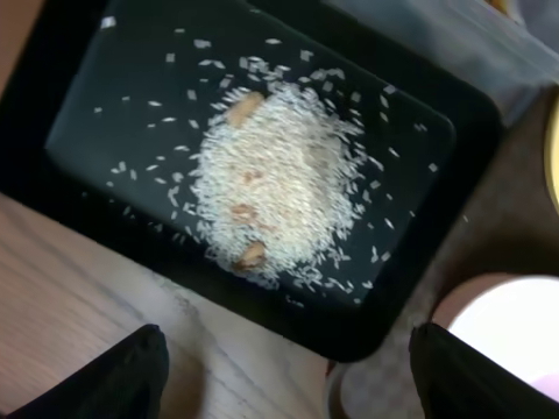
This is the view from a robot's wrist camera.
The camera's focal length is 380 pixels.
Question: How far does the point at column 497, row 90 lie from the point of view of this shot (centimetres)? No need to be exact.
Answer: 25 centimetres

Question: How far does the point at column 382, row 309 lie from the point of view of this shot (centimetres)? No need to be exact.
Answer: 26 centimetres

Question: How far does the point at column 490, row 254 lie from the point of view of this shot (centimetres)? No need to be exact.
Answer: 27 centimetres

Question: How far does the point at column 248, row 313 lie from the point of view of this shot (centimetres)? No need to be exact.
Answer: 24 centimetres

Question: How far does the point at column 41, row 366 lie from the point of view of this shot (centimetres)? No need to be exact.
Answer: 28 centimetres

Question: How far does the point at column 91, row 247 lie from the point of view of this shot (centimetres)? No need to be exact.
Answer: 27 centimetres

